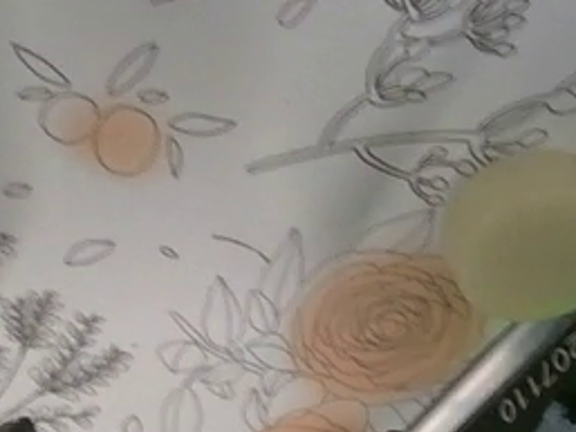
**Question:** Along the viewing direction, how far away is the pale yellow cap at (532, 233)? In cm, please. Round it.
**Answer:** 15

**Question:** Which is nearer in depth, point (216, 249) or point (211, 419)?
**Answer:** point (216, 249)

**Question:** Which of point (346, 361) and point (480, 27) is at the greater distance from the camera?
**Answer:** point (346, 361)

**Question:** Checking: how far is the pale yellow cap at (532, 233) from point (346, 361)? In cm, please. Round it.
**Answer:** 5

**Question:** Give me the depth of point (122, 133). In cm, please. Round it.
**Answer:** 15

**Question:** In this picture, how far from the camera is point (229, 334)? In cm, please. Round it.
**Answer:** 18

